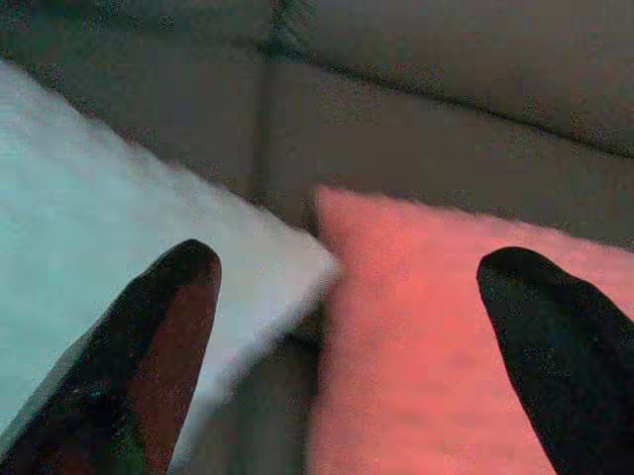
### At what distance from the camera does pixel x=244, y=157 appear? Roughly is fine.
0.32 m

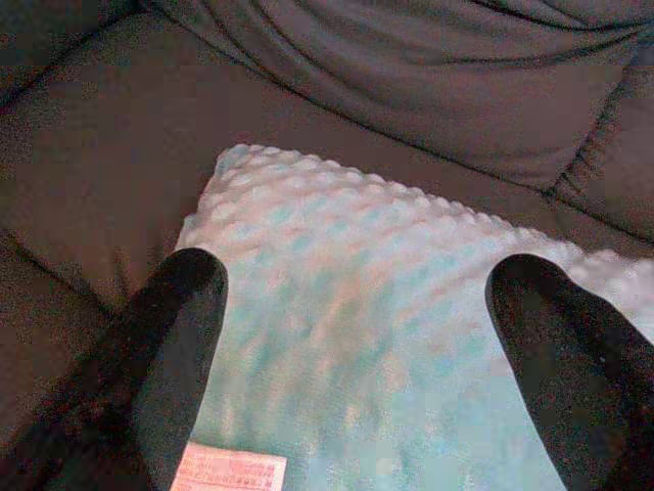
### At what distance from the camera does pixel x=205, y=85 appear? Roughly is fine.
0.34 m

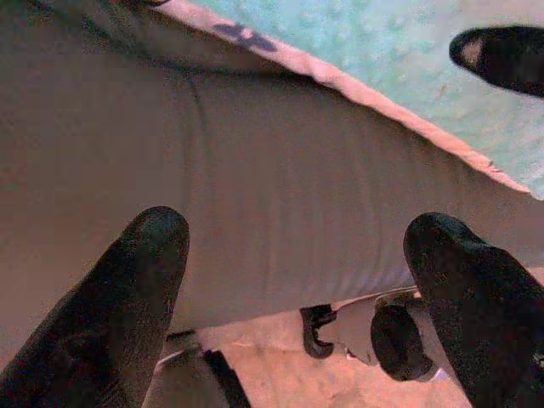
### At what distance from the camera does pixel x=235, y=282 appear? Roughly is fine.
0.26 m

